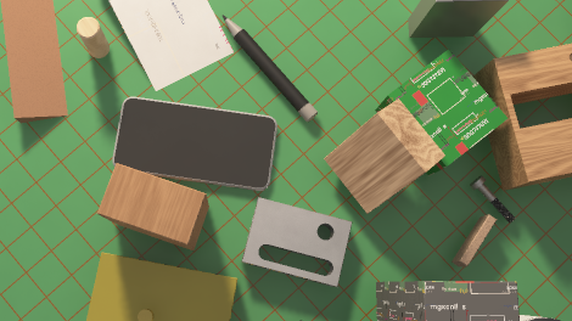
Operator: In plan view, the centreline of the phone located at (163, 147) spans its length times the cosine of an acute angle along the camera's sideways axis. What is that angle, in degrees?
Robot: 7 deg
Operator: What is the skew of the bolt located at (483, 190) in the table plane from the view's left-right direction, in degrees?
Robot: 49 deg
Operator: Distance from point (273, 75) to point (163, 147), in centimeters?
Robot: 12.3 centimeters
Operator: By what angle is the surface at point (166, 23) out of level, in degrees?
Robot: 12 deg
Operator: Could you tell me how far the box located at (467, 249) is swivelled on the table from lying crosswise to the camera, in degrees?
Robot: 55 deg
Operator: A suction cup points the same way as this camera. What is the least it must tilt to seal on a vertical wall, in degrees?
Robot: 80 deg
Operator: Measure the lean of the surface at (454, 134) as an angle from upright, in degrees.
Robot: 90 deg
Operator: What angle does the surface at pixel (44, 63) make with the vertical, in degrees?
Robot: 63 deg
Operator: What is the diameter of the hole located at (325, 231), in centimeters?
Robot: 1.5 centimeters
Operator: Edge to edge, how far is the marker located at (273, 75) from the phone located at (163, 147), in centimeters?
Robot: 2.1 centimeters
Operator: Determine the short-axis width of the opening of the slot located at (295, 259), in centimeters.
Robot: 1.4 centimeters
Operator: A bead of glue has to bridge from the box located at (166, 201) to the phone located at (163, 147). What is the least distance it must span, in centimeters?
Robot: 0.6 centimeters
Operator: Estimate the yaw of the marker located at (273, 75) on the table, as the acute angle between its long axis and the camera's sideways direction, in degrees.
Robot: 49 deg
